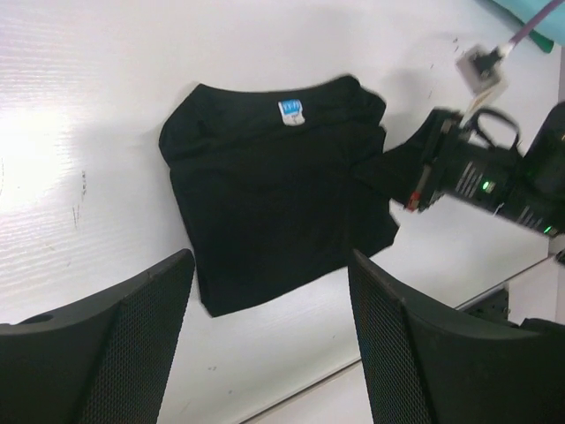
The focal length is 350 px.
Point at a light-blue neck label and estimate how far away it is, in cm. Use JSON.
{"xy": [290, 111], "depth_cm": 36.0}
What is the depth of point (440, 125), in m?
0.317
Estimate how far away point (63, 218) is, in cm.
27.8
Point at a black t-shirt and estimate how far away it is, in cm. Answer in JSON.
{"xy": [274, 185], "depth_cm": 36.3}
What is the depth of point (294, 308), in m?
0.404
